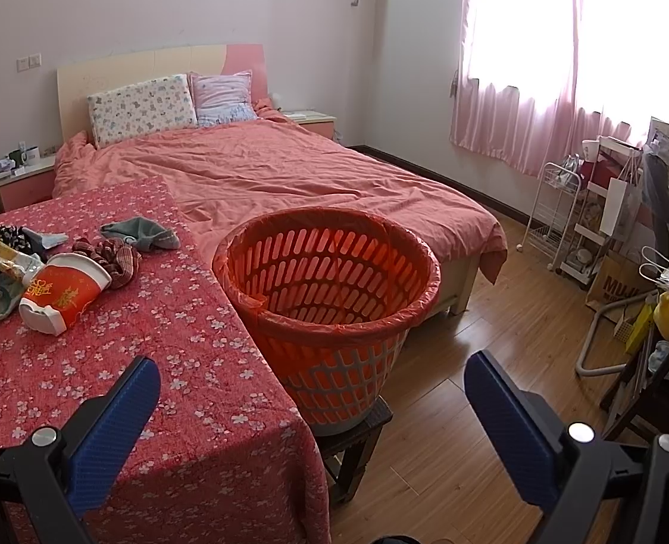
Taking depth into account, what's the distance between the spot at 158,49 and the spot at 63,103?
The spot at 63,103 lies at a distance from the spot at 158,49 of about 0.69 m.

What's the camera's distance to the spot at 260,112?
The camera's distance to the spot at 260,112 comes out to 2.29 m.

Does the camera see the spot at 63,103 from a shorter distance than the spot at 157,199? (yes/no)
no

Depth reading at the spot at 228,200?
From the lens, the spot at 228,200 is about 1.12 m away.

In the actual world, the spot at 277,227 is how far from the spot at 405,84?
The actual distance between the spot at 277,227 and the spot at 405,84 is close to 2.75 m.

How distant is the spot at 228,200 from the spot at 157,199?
The 3D distance between the spot at 157,199 and the spot at 228,200 comes to 0.61 m.

